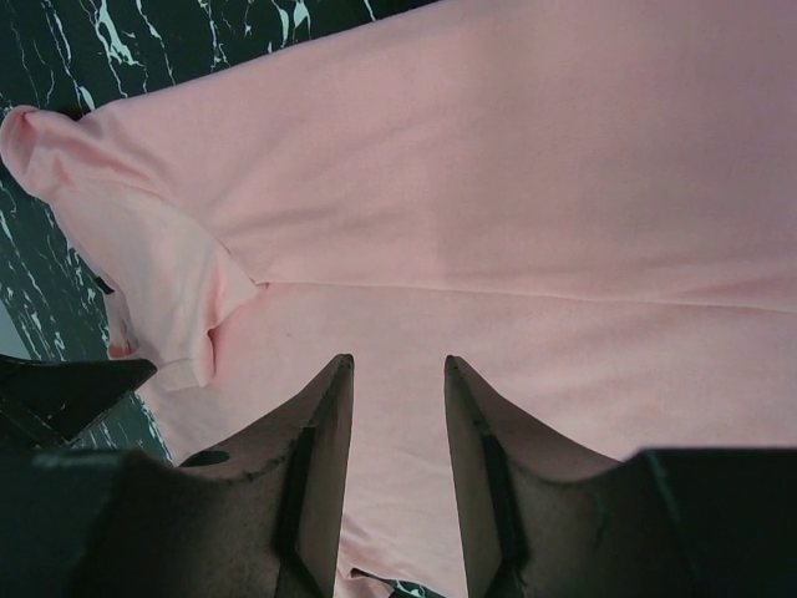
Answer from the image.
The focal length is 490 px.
Can you tell me the distance from the gripper's fingers to the pink cloth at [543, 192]?
Something like 3.5 in.
